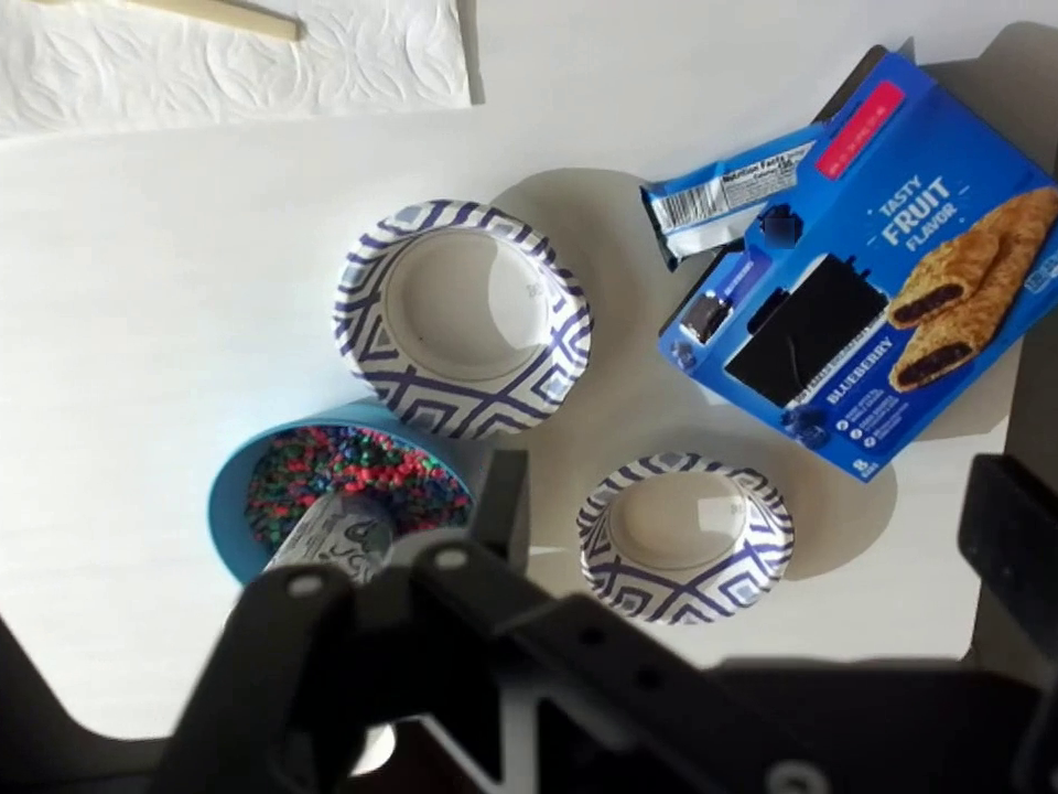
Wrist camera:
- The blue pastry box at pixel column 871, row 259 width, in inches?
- 7.7 inches
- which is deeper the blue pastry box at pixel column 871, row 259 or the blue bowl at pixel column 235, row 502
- the blue bowl
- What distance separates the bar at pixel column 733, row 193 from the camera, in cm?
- 43.3 centimetres
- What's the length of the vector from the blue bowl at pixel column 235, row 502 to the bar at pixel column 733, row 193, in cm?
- 35.9 centimetres
